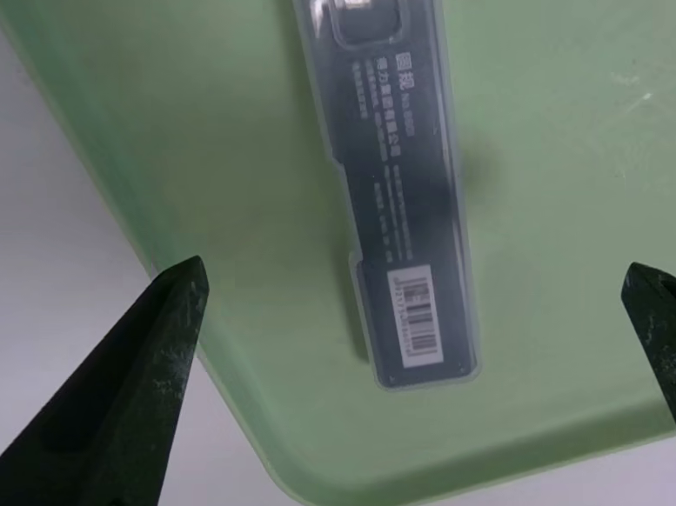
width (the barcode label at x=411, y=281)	13 mm
